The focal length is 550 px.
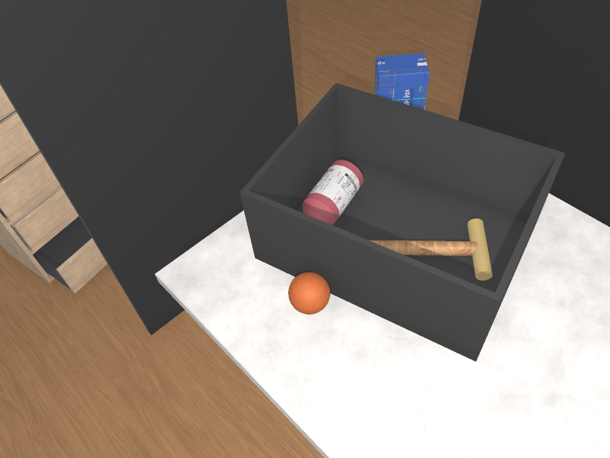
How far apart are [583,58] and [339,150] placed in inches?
21.86

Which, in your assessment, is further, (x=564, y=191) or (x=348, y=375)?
(x=564, y=191)

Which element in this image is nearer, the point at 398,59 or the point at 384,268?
the point at 384,268

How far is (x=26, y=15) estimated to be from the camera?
902 millimetres

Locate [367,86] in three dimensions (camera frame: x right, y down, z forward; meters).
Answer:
(0.266, -0.601, 2.313)

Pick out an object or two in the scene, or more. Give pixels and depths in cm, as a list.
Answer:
- bottle (333, 191): 95.6 cm
- hammer (451, 248): 91.4 cm
- ball (309, 293): 83.6 cm

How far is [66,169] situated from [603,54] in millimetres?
1116

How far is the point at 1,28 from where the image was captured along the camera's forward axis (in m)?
0.887

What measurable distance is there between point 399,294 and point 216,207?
834mm

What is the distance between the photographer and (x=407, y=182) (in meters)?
1.047

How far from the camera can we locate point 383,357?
0.828 metres

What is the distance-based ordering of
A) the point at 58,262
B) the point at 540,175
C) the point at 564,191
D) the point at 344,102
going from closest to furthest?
the point at 540,175 → the point at 344,102 → the point at 564,191 → the point at 58,262

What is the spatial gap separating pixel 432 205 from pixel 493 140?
17.6 cm

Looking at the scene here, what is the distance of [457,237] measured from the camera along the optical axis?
956 mm

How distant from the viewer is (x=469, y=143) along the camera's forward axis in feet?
2.979

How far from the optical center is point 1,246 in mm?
1890

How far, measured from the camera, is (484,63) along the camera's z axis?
1.343 m

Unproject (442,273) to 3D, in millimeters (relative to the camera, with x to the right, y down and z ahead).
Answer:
(179, 58, 714)
